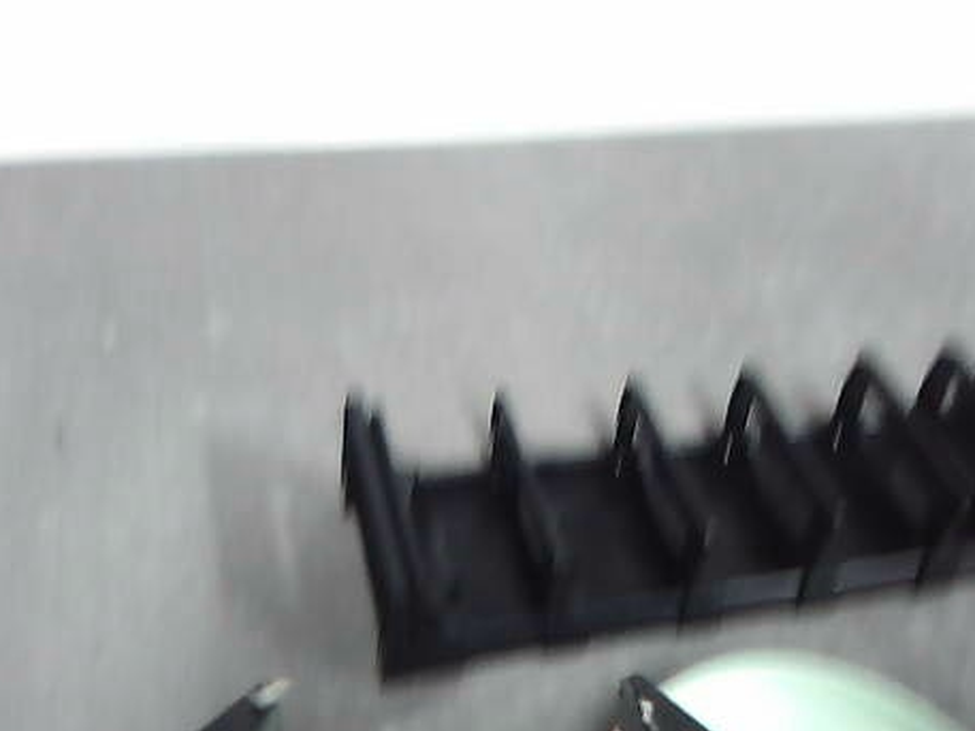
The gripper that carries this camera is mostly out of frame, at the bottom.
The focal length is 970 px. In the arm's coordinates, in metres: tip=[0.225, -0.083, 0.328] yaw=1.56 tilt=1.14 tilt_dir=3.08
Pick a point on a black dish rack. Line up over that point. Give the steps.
Black dish rack: at (694, 531)
Going straight down, the gripper lands: below the picture
Offset right in the picture ~ 0.134 m
Offset up in the picture ~ 0.238 m
Picture right, in the arm's axes = (cos(yaw), sin(yaw)) = (cos(1.56), sin(1.56)) = (0.011, 1.000)
Picture up, in the arm's axes = (-sin(yaw), cos(yaw)) = (-1.000, 0.011)
Move = offset right * picture right + offset up * picture up = 0.134 * (0.011, 1.000) + 0.238 * (-1.000, 0.011) = (-0.237, 0.137) m
Goal = tip + move = (0.225, -0.083) + (-0.237, 0.137) = (-0.012, 0.054) m
Length of the move = sqrt((-0.237)**2 + 0.137**2) = 0.274 m
Lined up before moving (within 0.02 m)? 0.274 >= 0.02, so no
